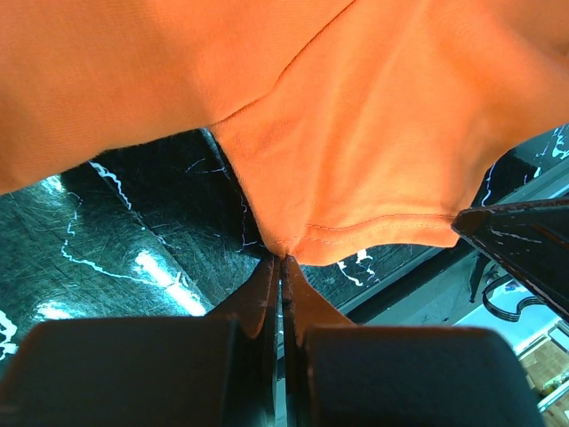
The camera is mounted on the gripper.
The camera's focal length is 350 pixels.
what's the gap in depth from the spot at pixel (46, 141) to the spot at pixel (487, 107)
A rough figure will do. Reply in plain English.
Along the optical axis, the spot at pixel (487, 107) lies beyond the spot at pixel (46, 141) by 7 cm.
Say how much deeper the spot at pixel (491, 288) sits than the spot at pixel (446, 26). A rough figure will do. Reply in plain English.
With the spot at pixel (446, 26) set to zero depth, the spot at pixel (491, 288) sits at 19 cm.
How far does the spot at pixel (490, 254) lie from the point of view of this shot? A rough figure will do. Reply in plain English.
By my estimate, the spot at pixel (490, 254) is 17 cm from the camera.
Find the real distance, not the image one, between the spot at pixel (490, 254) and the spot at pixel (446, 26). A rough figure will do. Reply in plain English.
Taking depth into account, the spot at pixel (490, 254) and the spot at pixel (446, 26) are 11 cm apart.
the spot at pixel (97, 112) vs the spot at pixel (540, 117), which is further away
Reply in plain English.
In terms of distance to the camera, between the spot at pixel (97, 112) and the spot at pixel (540, 117) the larger belongs to the spot at pixel (540, 117).
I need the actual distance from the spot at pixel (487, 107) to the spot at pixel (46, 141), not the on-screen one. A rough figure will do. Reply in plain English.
The actual distance between the spot at pixel (487, 107) and the spot at pixel (46, 141) is close to 16 cm.
